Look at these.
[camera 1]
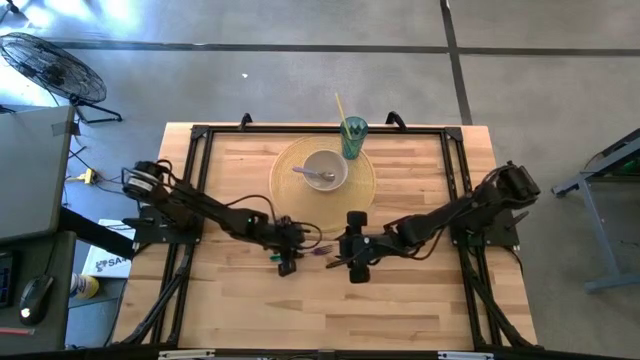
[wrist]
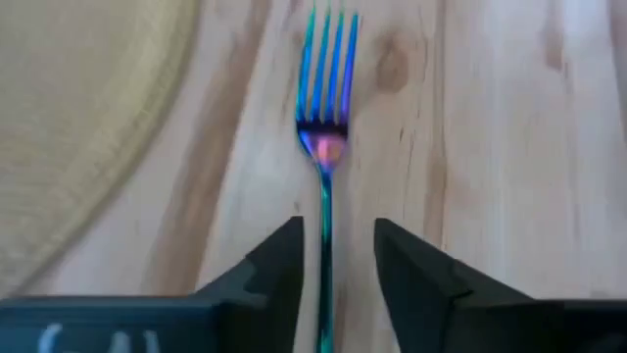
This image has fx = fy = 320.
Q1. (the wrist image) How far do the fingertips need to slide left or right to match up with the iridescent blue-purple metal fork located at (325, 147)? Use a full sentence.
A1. The horizontal offset in the image from the tool tip to the iridescent blue-purple metal fork located at (325, 147) is 6 millimetres left.

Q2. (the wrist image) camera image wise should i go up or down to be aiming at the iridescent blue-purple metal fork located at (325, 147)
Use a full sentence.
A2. To face the iridescent blue-purple metal fork located at (325, 147) head-on, the arm should shift in its camera frame up.

